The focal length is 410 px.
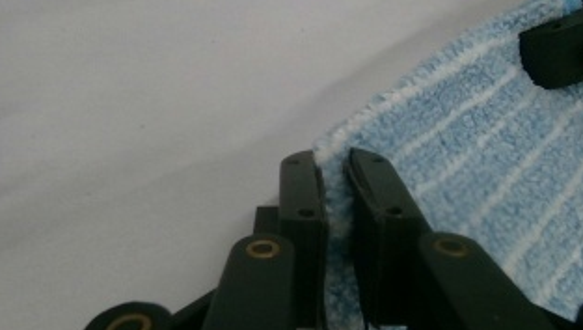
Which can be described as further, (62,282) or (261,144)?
(261,144)

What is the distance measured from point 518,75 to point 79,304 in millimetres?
151

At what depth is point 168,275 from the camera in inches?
4.07

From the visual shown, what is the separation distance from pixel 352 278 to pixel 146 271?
0.05 meters

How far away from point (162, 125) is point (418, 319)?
0.282 ft

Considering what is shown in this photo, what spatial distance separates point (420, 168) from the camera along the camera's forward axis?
11.3cm

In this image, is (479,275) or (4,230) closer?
(479,275)

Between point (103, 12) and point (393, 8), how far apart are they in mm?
112

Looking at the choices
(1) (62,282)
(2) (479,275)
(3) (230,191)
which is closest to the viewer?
(2) (479,275)

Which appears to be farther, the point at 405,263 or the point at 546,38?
the point at 546,38

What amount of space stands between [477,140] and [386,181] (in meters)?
0.05

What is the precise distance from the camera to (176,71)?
127mm

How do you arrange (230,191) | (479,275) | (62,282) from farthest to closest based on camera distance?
(230,191), (62,282), (479,275)

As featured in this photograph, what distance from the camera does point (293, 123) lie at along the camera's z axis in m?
0.13

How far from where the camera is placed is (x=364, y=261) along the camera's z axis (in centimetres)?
8.4

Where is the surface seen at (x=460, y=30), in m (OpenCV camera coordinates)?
(0.073, -0.058, 0.174)

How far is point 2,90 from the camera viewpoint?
110 millimetres

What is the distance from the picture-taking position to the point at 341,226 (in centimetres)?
9.5

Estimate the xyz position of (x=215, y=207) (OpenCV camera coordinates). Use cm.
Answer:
(-2.1, 1.2, 11.4)

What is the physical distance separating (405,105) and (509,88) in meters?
0.04

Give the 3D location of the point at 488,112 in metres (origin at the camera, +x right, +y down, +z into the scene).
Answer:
(0.063, -0.017, 0.128)

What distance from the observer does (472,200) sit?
112 mm

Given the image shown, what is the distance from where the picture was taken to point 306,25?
151 mm
